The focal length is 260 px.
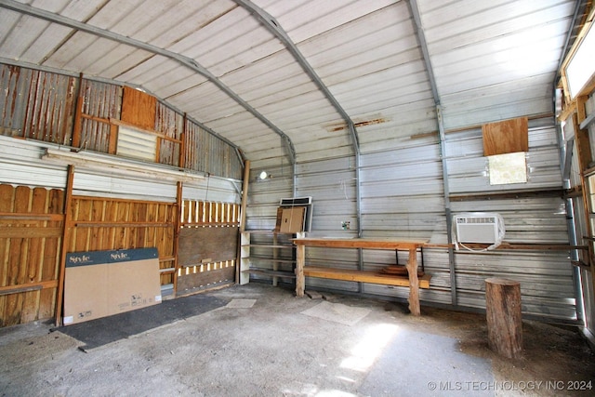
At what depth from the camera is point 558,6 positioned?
2.99 m

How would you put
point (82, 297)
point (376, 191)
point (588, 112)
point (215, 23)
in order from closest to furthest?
1. point (588, 112)
2. point (215, 23)
3. point (82, 297)
4. point (376, 191)

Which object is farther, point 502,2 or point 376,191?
point 376,191

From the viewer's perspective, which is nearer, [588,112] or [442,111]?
[588,112]

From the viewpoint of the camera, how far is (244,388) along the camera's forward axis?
2.41m

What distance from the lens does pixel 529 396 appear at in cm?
225

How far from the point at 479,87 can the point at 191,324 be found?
606cm

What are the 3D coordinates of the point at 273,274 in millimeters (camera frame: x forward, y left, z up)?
(6539, 600, -1928)

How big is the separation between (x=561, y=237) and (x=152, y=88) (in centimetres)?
780

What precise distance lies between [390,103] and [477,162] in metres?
1.91

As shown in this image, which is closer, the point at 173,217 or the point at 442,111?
the point at 442,111

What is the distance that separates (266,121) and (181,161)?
7.14 ft

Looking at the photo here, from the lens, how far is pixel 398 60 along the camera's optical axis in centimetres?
409

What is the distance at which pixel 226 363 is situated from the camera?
2.86 m

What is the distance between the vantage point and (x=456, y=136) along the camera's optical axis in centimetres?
491

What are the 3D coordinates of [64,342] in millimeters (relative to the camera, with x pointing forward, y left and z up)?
(3396, 3060, -1893)

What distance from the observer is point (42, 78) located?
4.16m

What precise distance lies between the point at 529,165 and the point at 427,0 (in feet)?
10.5

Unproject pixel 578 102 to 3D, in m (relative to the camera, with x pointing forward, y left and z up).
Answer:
(2.92, -3.18, 1.08)

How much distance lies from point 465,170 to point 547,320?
2662 millimetres

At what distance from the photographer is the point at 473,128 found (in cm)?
474

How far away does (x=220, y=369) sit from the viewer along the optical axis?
274cm

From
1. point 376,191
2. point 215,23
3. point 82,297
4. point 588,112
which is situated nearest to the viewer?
point 588,112
